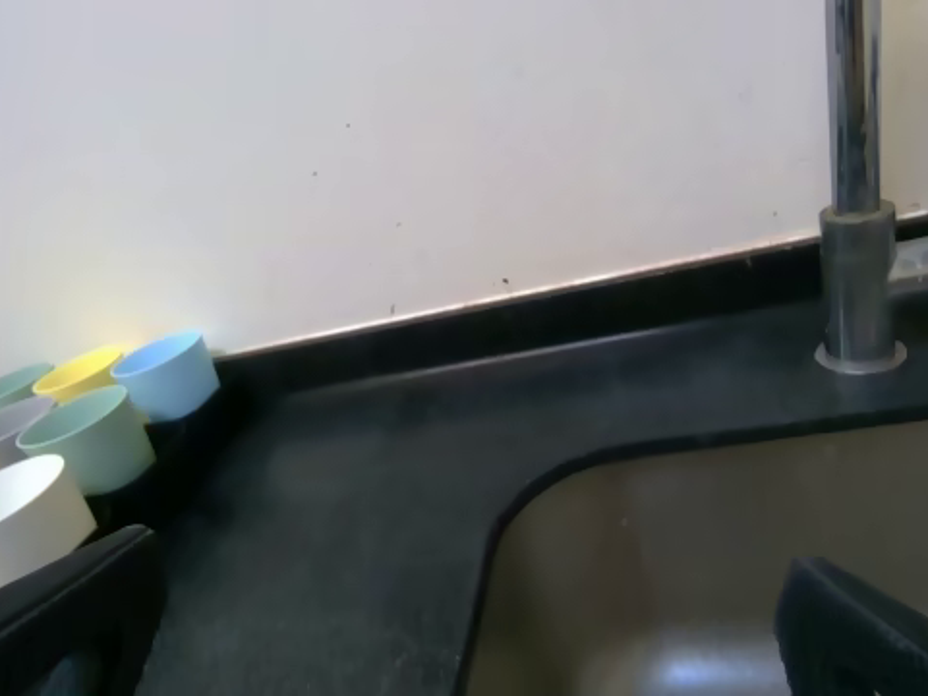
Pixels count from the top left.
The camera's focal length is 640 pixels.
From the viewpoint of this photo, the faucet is 35.0 cm away.
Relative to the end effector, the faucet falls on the right.
